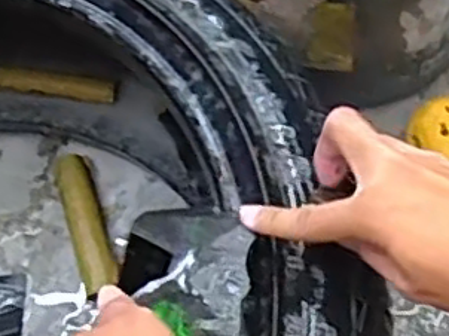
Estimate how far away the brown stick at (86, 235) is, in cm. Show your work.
Edges: (66, 153), (103, 287)
Real size ≈ 12.6 cm
Size in the image = √((103 − 66)² + (287 − 153)²) = 139 px
Focal length ≈ 830 px
Distance = focal length × real size / size in the image = 830 × 12.6 / 139 = 75.2 cm
